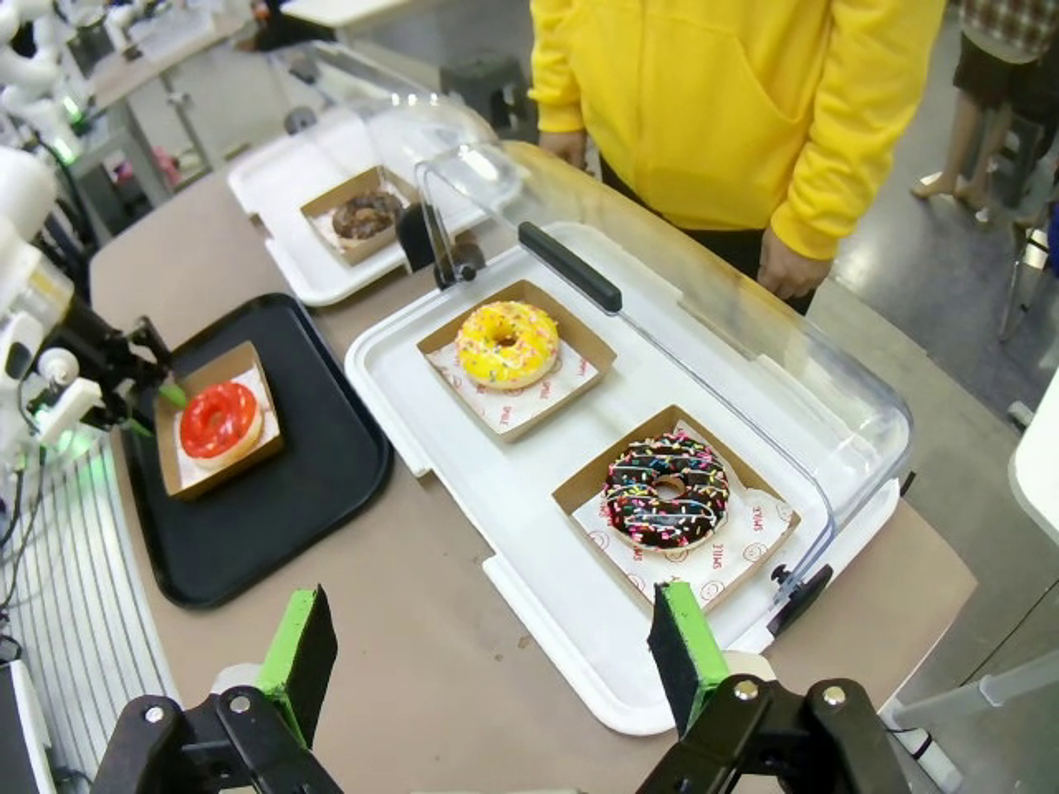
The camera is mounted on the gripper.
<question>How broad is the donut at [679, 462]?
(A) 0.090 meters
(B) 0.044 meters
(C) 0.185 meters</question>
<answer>A</answer>
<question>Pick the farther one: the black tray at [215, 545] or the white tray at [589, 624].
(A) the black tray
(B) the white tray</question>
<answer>A</answer>
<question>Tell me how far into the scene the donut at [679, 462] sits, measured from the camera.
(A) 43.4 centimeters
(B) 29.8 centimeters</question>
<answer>A</answer>
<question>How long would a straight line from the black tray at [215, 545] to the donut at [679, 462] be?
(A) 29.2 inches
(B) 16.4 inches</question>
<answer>B</answer>
